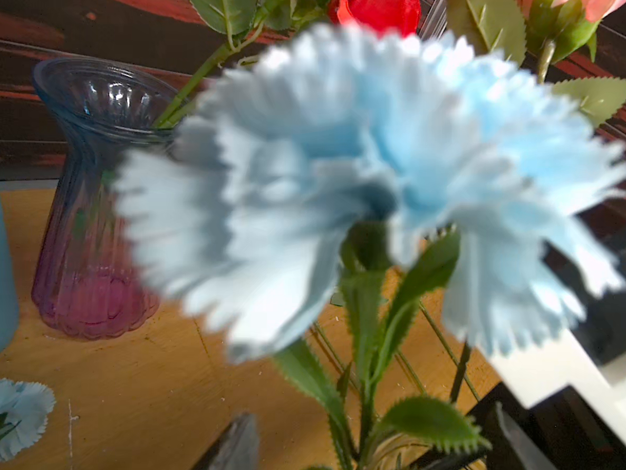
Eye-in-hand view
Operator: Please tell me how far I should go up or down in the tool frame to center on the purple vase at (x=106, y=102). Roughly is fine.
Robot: Up by 4 centimeters
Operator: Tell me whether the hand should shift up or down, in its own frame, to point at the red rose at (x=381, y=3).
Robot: Up
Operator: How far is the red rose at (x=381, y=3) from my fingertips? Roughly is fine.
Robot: 17 centimeters
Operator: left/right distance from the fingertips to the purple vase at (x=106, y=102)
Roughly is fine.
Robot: Left by 20 centimeters
